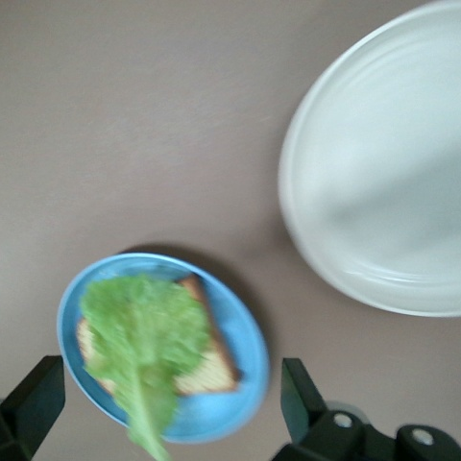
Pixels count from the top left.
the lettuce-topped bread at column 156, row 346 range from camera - 30.9 cm
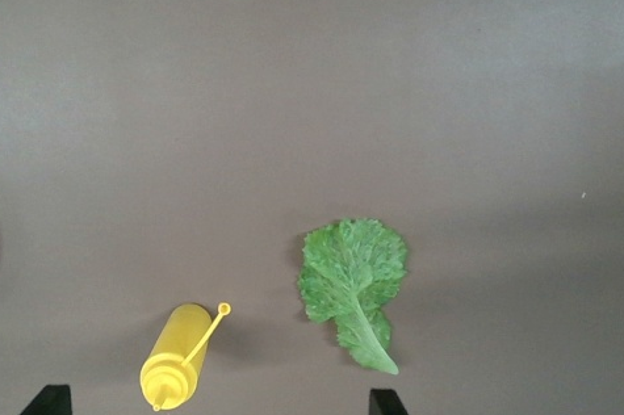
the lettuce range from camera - 52.9 cm
